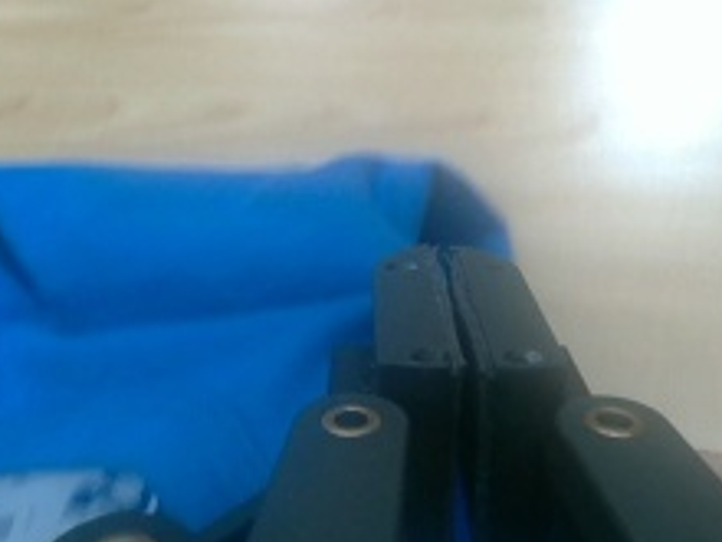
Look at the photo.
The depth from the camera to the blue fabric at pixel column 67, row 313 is 19 cm.
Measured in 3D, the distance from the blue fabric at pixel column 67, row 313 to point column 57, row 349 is 1 cm.
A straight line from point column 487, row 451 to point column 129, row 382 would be 12 cm long.
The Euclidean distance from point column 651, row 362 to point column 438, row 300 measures 9 cm.
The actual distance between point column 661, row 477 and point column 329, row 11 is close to 25 cm.
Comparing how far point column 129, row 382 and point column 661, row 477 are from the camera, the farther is point column 129, row 382.
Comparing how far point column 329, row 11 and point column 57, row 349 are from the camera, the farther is point column 329, row 11.
